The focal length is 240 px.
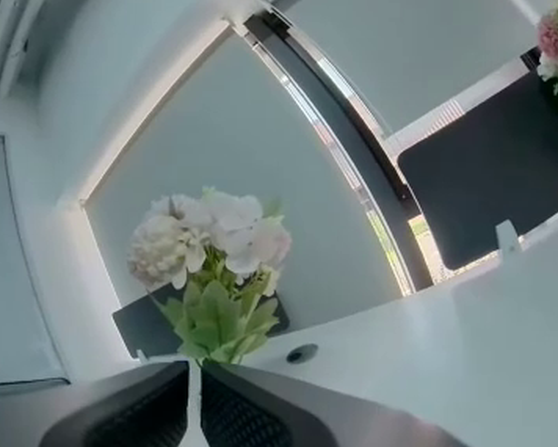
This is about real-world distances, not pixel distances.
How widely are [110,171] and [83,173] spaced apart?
0.149 meters

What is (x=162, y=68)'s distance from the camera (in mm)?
735

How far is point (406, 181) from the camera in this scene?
426 millimetres

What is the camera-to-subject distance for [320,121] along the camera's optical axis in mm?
704

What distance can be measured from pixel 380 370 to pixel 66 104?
163.3 centimetres

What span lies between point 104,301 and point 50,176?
0.863 m

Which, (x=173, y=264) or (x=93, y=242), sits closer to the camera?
(x=173, y=264)

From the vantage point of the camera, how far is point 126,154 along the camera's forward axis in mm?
917

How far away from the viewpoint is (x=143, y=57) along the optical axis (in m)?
0.678

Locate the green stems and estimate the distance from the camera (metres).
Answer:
[213, 319], 0.145 metres

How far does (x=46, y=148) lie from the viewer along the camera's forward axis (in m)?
0.985

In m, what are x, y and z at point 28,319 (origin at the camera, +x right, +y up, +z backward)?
(-1.087, -0.427, -0.616)

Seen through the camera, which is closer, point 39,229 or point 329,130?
point 329,130

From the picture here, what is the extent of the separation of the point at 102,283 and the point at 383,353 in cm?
130.9

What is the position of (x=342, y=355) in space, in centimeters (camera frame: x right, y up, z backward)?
(11.4, -21.0, -36.7)

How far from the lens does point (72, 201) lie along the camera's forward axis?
1.016m

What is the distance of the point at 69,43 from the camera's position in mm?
873

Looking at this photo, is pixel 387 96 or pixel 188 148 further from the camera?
pixel 188 148
